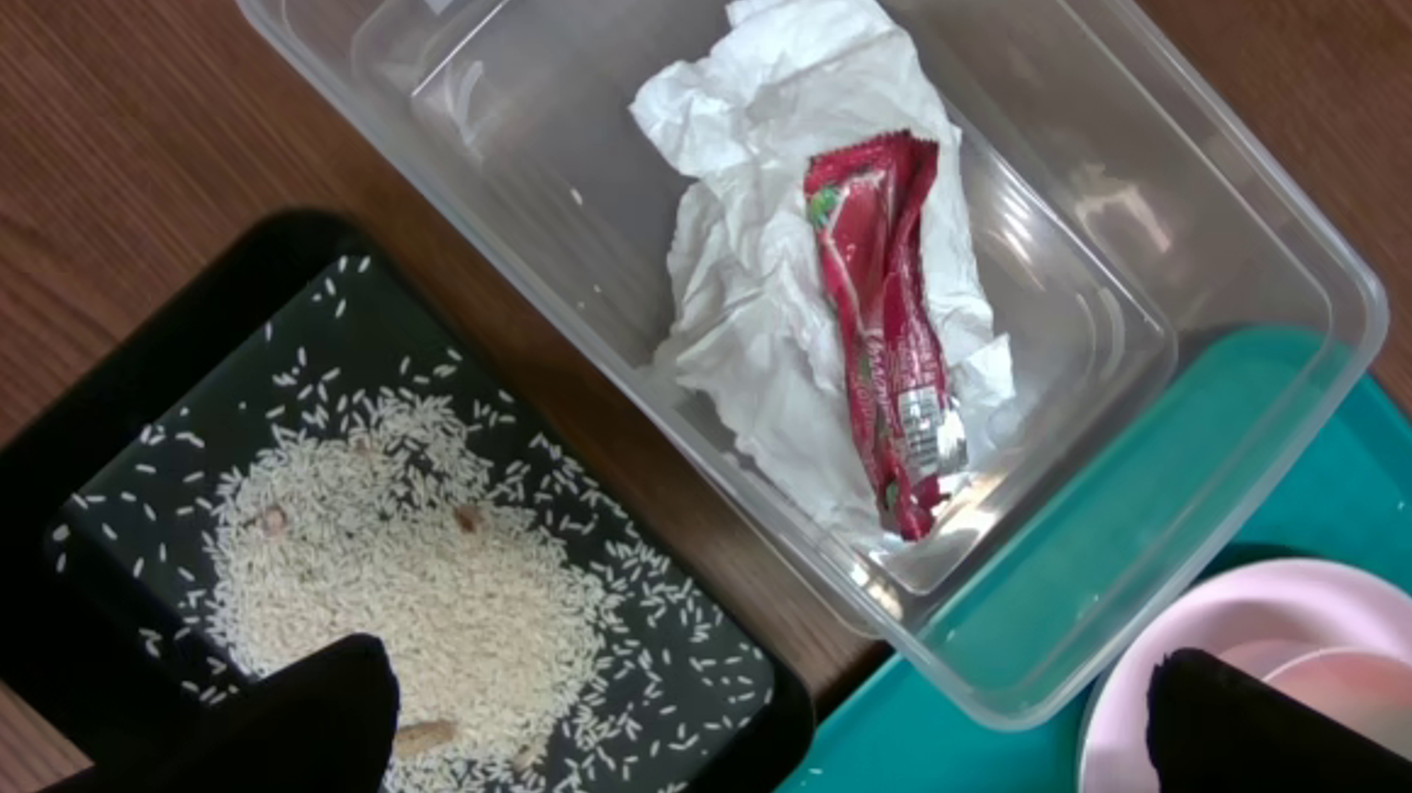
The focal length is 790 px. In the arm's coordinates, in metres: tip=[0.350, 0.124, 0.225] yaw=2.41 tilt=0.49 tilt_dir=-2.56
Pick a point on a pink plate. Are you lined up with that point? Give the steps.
Pink plate: at (1301, 602)
Where the gripper would land: (699, 490)
Error right in the image ≈ 0.262 m
Error up in the image ≈ -0.048 m
Image right, in the arm's axes = (cos(yaw), sin(yaw)) = (cos(2.41), sin(2.41)) = (-0.744, 0.668)
Image up, in the arm's axes = (-sin(yaw), cos(yaw)) = (-0.668, -0.744)
Move = error right * image right + error up * image up = 0.262 * (-0.744, 0.668) + (-0.048) * (-0.668, -0.744) = (-0.163, 0.211) m
Goal = tip + move = (0.350, 0.124) + (-0.163, 0.211) = (0.187, 0.335) m
Length of the move = sqrt((-0.163)^2 + 0.211^2) = 0.267 m
Lined up (within 0.02 m)? 0.267 >= 0.02, so no
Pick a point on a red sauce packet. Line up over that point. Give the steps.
Red sauce packet: at (867, 181)
Where the gripper would land: (699, 490)
Error right in the image ≈ 0.054 m
Error up in the image ≈ 0.113 m
Image right, in the arm's axes = (cos(yaw), sin(yaw)) = (cos(2.41), sin(2.41)) = (-0.744, 0.668)
Image up, in the arm's axes = (-sin(yaw), cos(yaw)) = (-0.668, -0.744)
Move = error right * image right + error up * image up = 0.054 * (-0.744, 0.668) + 0.113 * (-0.668, -0.744) = (-0.116, -0.048) m
Goal = tip + move = (0.350, 0.124) + (-0.116, -0.048) = (0.234, 0.076) m
Length of the move = sqrt((-0.116)^2 + (-0.048)^2) = 0.126 m
Lined up before moving (within 0.02 m)? 0.126 >= 0.02, so no
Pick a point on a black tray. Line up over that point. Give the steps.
Black tray: at (176, 400)
Where the gripper would land: (699, 490)
Error right in the image ≈ -0.199 m
Error up in the image ≈ 0.035 m
Image right, in the arm's axes = (cos(yaw), sin(yaw)) = (cos(2.41), sin(2.41)) = (-0.744, 0.668)
Image up, in the arm's axes = (-sin(yaw), cos(yaw)) = (-0.668, -0.744)
Move = error right * image right + error up * image up = -0.199 * (-0.744, 0.668) + 0.035 * (-0.668, -0.744) = (0.125, -0.159) m
Goal = tip + move = (0.350, 0.124) + (0.125, -0.159) = (0.475, -0.035) m
Length of the move = sqrt(0.125^2 + (-0.159)^2) = 0.202 m
Lined up before moving (within 0.02 m)? 0.202 >= 0.02, so no
